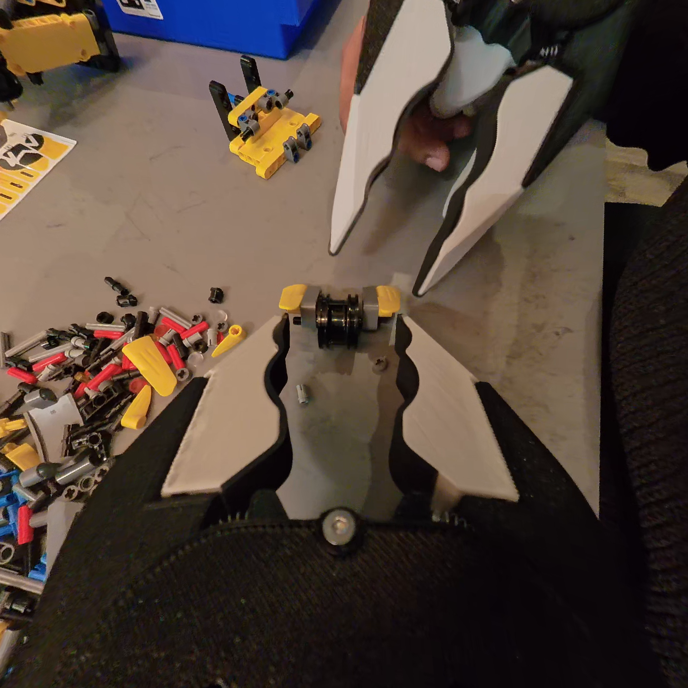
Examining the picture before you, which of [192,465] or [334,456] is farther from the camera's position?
[334,456]

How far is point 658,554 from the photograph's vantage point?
0.388ft

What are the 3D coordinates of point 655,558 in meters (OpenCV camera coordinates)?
(0.128, 0.088, 0.119)

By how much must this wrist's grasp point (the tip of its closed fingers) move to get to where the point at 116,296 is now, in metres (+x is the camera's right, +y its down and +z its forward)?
(-0.136, -0.014, 0.021)

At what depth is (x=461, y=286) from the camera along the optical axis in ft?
0.592

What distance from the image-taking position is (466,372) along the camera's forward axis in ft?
0.312

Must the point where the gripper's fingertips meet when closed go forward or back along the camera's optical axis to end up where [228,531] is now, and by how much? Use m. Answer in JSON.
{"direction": "back", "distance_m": 0.101}

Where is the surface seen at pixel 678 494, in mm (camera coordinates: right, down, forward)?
(137, 62, 118)

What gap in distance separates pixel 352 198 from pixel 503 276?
0.112 metres

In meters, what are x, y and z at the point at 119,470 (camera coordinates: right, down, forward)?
(-0.051, 0.028, 0.065)

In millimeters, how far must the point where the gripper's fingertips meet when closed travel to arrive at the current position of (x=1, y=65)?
274

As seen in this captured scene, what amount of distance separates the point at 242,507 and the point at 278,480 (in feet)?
0.033

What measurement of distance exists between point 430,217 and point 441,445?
174 millimetres

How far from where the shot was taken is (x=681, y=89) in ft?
0.606

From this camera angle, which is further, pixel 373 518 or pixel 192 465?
pixel 373 518

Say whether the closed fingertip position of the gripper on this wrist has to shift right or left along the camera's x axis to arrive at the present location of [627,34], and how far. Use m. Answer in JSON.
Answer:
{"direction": "right", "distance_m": 0.109}

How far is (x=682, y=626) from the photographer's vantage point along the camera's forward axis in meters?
0.108

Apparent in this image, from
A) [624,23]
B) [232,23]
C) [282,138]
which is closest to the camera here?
[624,23]

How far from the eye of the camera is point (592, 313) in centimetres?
17.2

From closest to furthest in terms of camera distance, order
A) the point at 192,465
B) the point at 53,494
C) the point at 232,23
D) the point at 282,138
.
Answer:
the point at 192,465
the point at 53,494
the point at 282,138
the point at 232,23

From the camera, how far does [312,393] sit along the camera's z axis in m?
0.159

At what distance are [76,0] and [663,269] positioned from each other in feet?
1.385

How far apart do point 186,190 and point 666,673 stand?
349 mm

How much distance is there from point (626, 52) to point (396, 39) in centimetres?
18.8

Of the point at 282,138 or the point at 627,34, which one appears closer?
the point at 627,34

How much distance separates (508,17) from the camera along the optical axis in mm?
113

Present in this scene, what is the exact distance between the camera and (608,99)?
209mm
